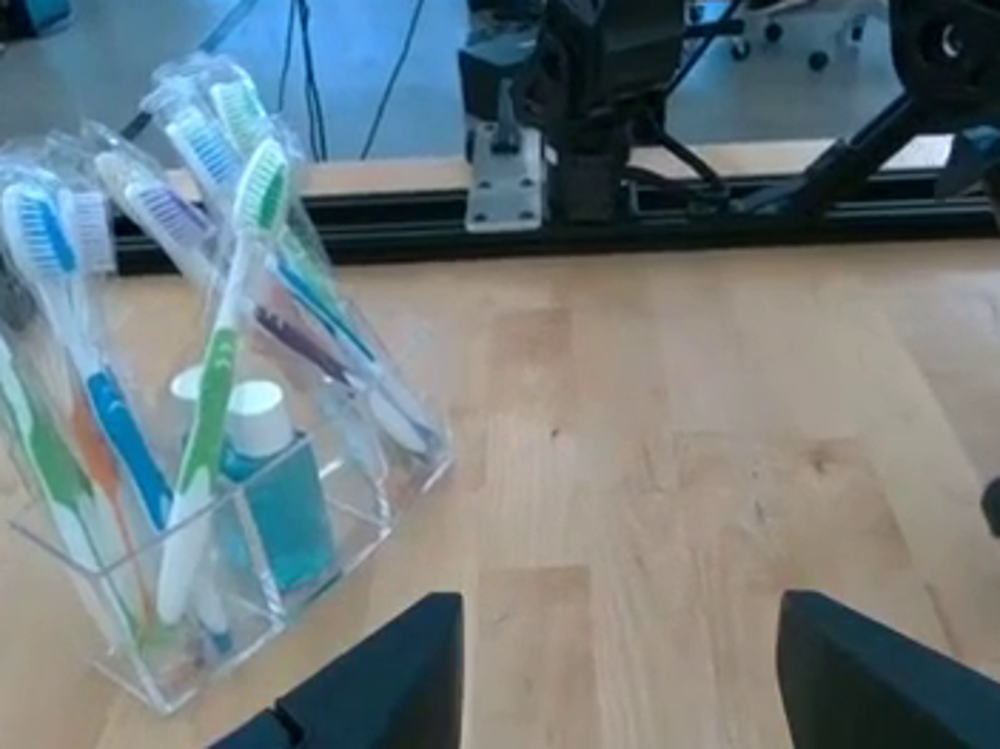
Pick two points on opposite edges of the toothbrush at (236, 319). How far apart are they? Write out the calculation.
Actual size ≈ 17.0 cm
Opposite edges: (178, 609), (273, 143)
Apparent size = √((273 - 178)² + (609 - 143)²) = 476 px
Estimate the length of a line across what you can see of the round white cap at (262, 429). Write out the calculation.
Actual size ≈ 2.9 cm
Opposite edges: (262, 380), (262, 457)
Apparent size = 457 - 380 = 77 px
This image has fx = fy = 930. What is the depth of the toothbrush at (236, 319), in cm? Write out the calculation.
Distance from the camera = focal length × actual size / apparent size = 930 × 17.0 / 476 = 33.2 cm
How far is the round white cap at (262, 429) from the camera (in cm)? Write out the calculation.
Distance from the camera = focal length × actual size / apparent size = 930 × 2.9 / 77 = 35.0 cm
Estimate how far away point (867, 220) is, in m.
0.604
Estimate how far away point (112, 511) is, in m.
0.323
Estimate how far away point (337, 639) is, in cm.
37.6
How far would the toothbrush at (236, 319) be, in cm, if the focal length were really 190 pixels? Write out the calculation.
Distance from the camera = focal length × actual size / apparent size = 190 × 17.0 / 476 = 6.8 cm
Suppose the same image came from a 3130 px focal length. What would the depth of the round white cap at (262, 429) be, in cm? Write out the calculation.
Distance from the camera = focal length × actual size / apparent size = 3130 × 2.9 / 77 = 117.9 cm
